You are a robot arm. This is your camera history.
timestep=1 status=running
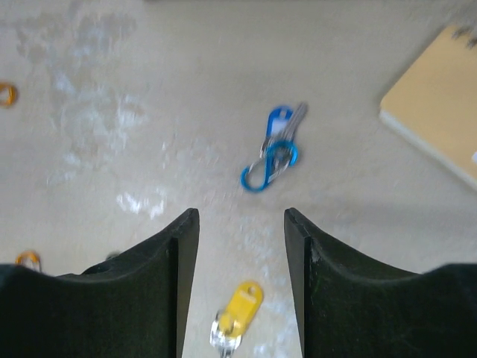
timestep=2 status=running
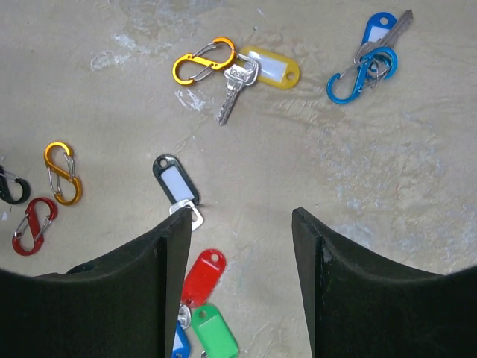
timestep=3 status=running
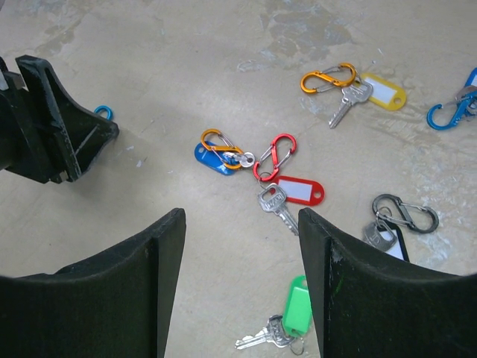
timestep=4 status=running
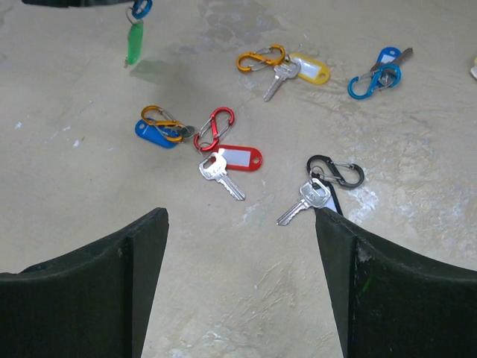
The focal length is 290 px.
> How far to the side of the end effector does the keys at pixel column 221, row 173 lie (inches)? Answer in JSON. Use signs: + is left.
{"left_in": 0.7}
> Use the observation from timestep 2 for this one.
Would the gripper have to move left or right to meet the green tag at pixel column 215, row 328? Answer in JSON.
{"result": "left"}
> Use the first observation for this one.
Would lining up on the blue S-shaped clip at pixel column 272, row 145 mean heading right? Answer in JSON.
{"result": true}
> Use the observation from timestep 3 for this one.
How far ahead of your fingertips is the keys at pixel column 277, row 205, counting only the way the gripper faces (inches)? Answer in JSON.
{"result_in": 2.7}
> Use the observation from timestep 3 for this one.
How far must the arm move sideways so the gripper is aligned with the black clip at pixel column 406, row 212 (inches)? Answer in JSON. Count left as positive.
{"left_in": -5.3}
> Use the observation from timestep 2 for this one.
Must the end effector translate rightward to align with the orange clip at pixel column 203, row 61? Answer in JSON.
{"result": false}
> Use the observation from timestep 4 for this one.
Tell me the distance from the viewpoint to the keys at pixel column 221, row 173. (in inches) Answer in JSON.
{"result_in": 10.6}
